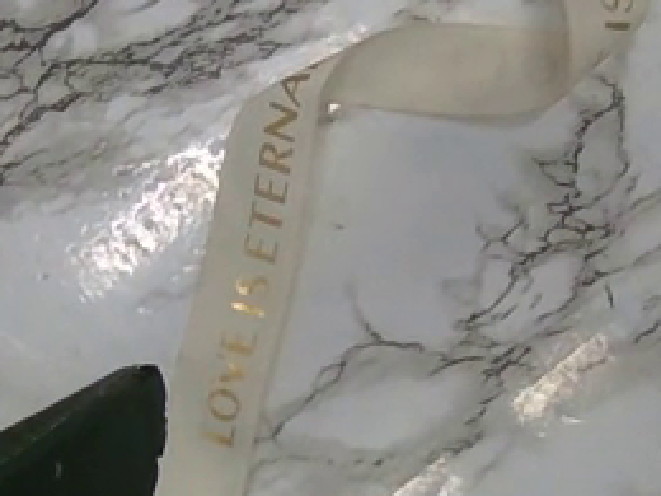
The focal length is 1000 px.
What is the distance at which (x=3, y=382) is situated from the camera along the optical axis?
0.288 metres

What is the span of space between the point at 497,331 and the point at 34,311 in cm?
12.7

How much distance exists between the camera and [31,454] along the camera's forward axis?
0.114 metres

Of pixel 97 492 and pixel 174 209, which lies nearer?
pixel 97 492

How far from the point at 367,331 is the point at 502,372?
40 mm

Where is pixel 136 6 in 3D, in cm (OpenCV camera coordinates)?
(-5.0, -6.3, 27.1)

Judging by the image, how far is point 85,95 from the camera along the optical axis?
10.85 inches

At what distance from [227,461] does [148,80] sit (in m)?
0.107

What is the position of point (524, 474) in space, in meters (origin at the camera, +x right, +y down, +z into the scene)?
(0.056, 0.065, 0.282)

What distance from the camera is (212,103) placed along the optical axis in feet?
0.897

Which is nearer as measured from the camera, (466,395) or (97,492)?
(97,492)

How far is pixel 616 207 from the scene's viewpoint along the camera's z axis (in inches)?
10.61

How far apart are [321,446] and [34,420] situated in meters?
0.164

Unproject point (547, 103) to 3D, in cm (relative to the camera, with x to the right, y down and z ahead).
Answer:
(5.9, -4.0, 26.7)

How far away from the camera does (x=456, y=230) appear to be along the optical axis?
273 millimetres

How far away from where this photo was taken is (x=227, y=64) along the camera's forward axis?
0.272 m

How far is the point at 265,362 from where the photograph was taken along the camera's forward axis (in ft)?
0.924

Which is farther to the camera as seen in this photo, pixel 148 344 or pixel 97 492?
pixel 148 344

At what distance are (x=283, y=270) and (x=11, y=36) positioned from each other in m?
0.093

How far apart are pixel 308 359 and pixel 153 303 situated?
0.147ft

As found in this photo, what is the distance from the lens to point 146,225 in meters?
0.279
